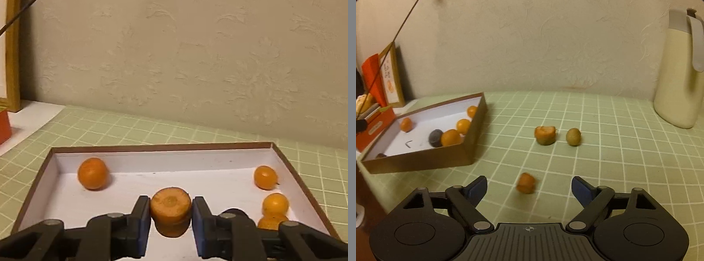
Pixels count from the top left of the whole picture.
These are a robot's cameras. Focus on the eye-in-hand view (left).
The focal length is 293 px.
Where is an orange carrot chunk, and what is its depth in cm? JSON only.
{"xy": [171, 216], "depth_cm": 13.6}
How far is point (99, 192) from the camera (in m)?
0.38
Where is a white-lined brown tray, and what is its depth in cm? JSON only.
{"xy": [296, 177], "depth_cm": 35.6}
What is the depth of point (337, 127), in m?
0.51
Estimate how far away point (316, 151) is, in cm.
48.7
